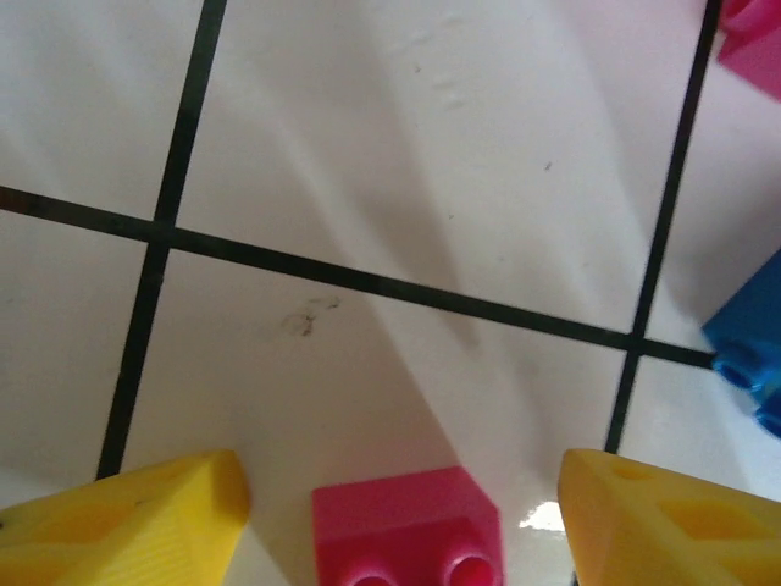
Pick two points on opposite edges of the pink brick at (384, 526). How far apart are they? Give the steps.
Physical span ≈ 3.2 cm
Opposite edges: (313, 526), (500, 526)
Span in the image = 500 - 313 = 187 px
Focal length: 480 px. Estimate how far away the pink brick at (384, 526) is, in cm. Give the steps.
Distance from the camera = focal length · physical span / span in the image = 480 · 3.2 / 187 = 8.2 cm
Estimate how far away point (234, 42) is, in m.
0.088
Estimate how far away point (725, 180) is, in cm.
10.6
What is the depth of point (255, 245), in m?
0.090
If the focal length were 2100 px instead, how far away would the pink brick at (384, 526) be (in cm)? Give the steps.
Distance from the camera = focal length · physical span / span in the image = 2100 · 3.2 / 187 = 35.9 cm
